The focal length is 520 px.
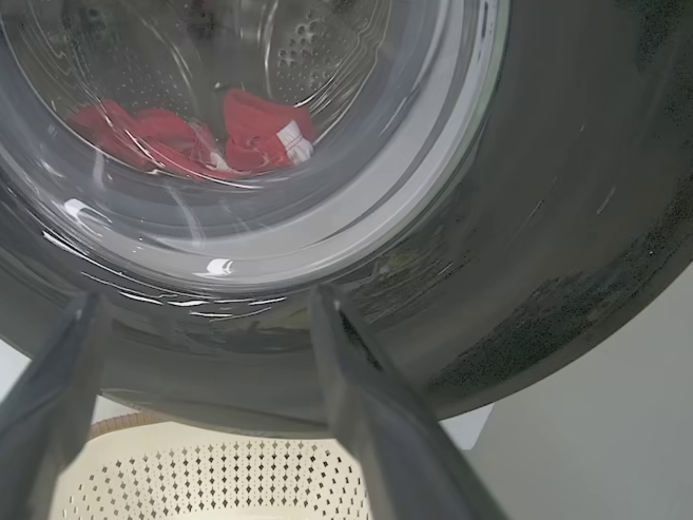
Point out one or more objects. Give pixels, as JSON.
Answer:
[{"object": "door glass", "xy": [183, 147]}]

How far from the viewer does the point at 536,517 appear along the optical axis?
565 millimetres

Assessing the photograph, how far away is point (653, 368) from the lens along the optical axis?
762mm

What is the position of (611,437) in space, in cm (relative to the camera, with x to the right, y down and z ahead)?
(28.4, 19.3, 66.0)

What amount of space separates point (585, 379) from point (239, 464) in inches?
17.99

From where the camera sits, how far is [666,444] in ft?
2.185

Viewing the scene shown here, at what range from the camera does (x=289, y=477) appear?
1.655 ft

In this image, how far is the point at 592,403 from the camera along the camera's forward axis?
2.291 feet

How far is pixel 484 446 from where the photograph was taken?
0.622 meters

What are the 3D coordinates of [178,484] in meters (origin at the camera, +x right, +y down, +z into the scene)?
(-0.154, 0.209, 0.475)

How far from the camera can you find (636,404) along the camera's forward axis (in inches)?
27.91

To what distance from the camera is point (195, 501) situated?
49.0 centimetres
